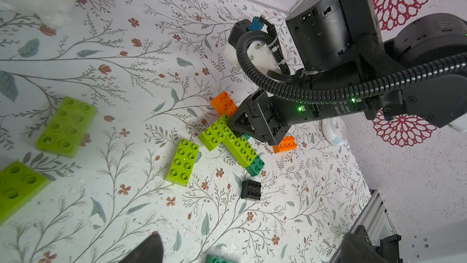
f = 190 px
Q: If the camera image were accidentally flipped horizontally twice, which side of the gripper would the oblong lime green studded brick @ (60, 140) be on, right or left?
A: left
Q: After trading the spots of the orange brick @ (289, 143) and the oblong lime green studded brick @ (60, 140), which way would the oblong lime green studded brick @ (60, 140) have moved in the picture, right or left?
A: right
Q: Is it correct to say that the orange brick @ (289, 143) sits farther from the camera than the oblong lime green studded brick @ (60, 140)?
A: yes
